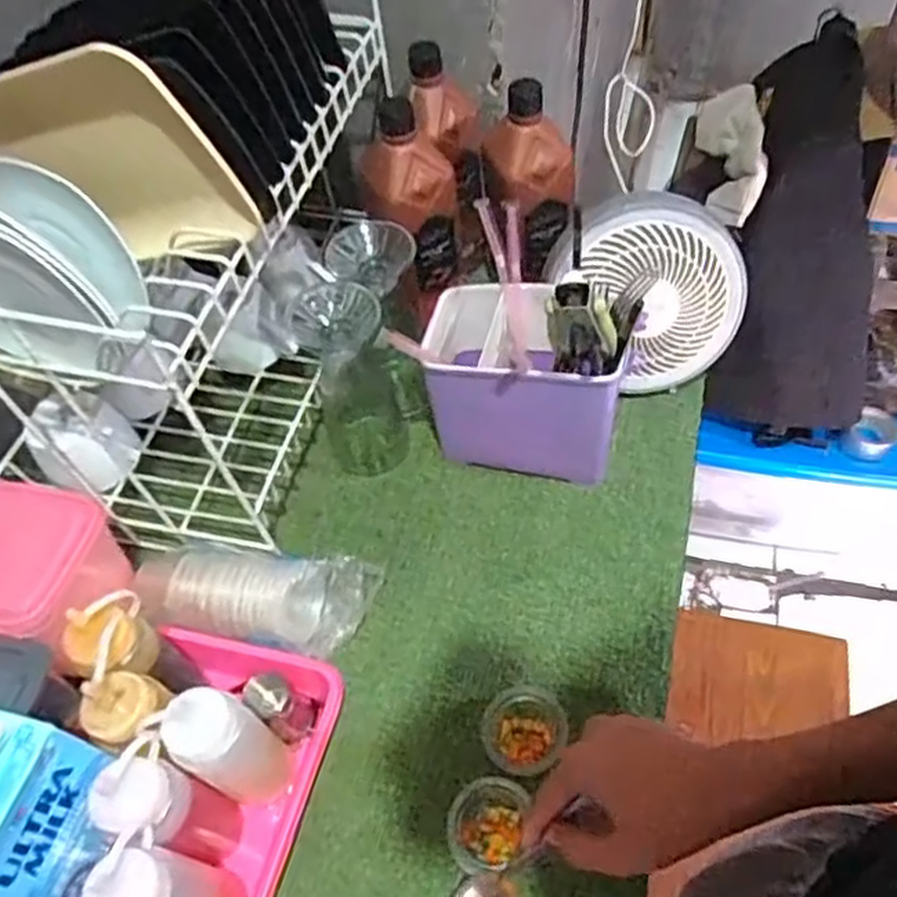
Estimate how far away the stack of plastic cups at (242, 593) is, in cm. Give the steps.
Endpoints: (140, 565), (364, 613)
Real size ≈ 19.1 cm
Size in the image = √((364 - 140)² + (613 - 565)²) = 229 px
Focal length ≈ 790 px
Depth = focal length × real size / size in the image = 790 × 19.1 / 229 = 65.9 cm
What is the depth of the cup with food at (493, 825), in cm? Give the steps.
Endpoints: (486, 776), (486, 870)
Real size ≈ 6.8 cm
Size in the image = 870 - 776 = 94 px
Depth = focal length × real size / size in the image = 790 × 6.8 / 94 = 57.1 cm
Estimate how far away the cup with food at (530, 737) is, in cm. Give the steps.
Endpoints: (524, 687), (524, 777)
Real size ≈ 6.9 cm
Size in the image = 777 - 687 = 90 px
Depth = focal length × real size / size in the image = 790 × 6.9 / 90 = 60.6 cm
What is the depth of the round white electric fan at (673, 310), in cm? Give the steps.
Endpoints: (661, 191), (661, 392)
Real size ≈ 19.5 cm
Size in the image = 392 - 191 = 201 px
Depth = focal length × real size / size in the image = 790 × 19.5 / 201 = 76.6 cm
